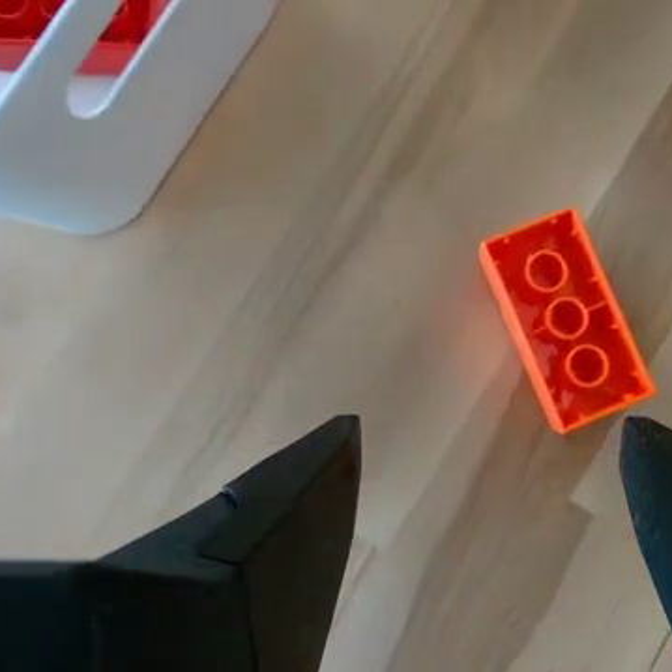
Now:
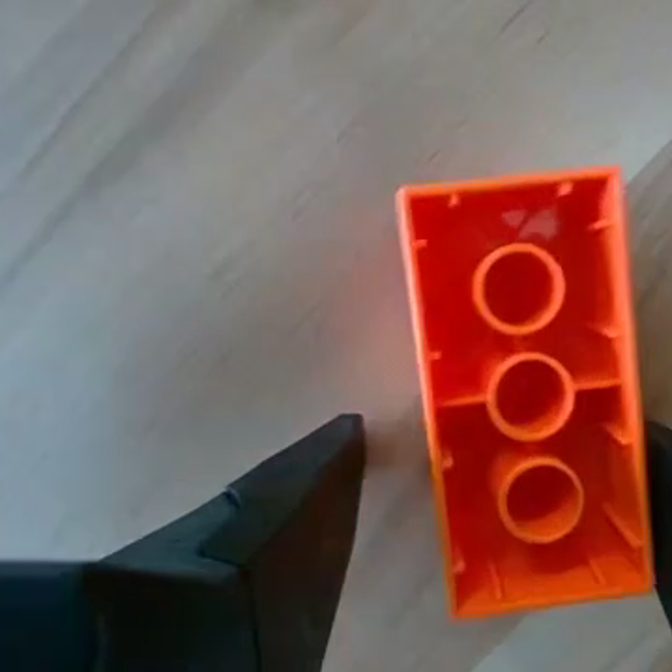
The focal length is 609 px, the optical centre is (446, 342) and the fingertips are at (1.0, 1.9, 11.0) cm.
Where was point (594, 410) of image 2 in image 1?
[601, 321]
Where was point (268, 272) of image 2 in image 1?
[421, 301]
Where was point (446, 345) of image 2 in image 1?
[520, 305]
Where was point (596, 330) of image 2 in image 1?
[588, 281]
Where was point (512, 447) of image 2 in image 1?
[564, 344]
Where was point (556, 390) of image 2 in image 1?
[579, 314]
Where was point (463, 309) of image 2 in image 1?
[524, 287]
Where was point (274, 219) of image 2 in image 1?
[420, 274]
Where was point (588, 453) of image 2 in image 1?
[603, 343]
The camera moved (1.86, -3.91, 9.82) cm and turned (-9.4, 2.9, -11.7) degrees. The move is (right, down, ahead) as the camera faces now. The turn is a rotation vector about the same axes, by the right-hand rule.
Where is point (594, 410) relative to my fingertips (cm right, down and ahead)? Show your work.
Same point in image 1: (601, 321)
Lens distortion: small
With the camera's turn undone = (601, 321) rotated by (9.4, -2.9, 11.7) degrees = (582, 250)
Parallax in y = 250 − 410 = -160 px
Pixels from centre = 250 − 342 = -92 px
Depth = (focal length × move down − pixels from centre × move ahead) ÷ parallax = (609 × (-3.91) − (-92) × 9.82) ÷ (-160) = (-2381.19 − (-903.44)) ÷ (-160) = -1477.75 ÷ (-160) = 9.2 cm
Right of the camera = (x − centre x) × depth ÷ focal length = (594 − 446) × 9.2 ÷ 609 = 2.2 cm
Down from the camera = (y − centre y) × depth ÷ focal length = (410 − 342) × 9.2 ÷ 609 = 1.0 cm
From the fingertips = (right, down, depth) − fingertips = (2.2, 1.0, 9.2) − (1.0, 1.9, 11.0) = (1.2, -0.9, -1.8) cm
Between the fingers? maybe
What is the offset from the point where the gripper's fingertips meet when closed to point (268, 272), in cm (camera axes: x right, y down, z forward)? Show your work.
Same point in image 1: (421, 301)
Lens distortion: small
With the camera's turn undone = (421, 301) rotated by (9.4, -2.9, 11.7) degrees = (409, 191)
Parallax in x = 409 − 268 = 141 px
Pixels from centre = 409 − 446 = -37 px
Depth = (focal length × move right − pixels from centre × move ahead) ÷ parallax = (609 × 1.86 − (-37) × 9.82) ÷ 141 = (1132.74 − (-363.34)) ÷ 141 = 1496.08 ÷ 141 = 10.6 cm
Right of the camera = (x − centre x) × depth ÷ focal length = (268 − 446) × 10.6 ÷ 609 = -3.1 cm
Down from the camera = (y − centre y) × depth ÷ focal length = (272 − 342) × 10.6 ÷ 609 = -1.2 cm
From the fingertips = (right, down, depth) − fingertips = (-3.1, -1.2, 10.6) − (1.0, 1.9, 11.0) = (-4.1, -3.1, -0.4) cm
Between the fingers? no
